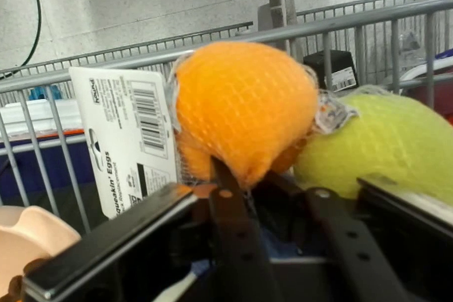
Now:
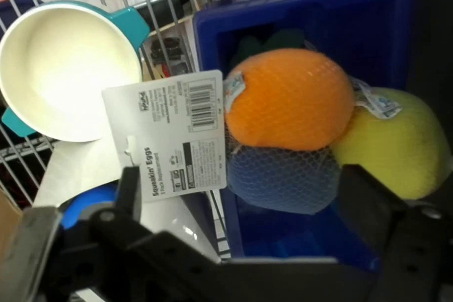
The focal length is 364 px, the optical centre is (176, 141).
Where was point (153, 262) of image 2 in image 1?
on the gripper
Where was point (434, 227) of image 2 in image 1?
on the gripper
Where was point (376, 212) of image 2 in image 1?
on the gripper
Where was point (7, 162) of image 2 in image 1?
out of view
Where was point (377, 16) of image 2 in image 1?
out of view
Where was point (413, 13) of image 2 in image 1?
out of view
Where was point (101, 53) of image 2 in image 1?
out of view
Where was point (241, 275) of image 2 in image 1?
on the gripper
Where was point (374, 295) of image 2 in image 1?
on the gripper
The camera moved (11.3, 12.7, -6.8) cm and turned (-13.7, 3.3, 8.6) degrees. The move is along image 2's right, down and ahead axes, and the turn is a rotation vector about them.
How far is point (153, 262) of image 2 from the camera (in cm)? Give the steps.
Same point in image 1: it moves with the camera, so can't triangulate
Depth ≈ 8.6 cm
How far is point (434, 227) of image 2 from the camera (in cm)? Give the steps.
Same point in image 1: it moves with the camera, so can't triangulate
Depth ≈ 10.8 cm
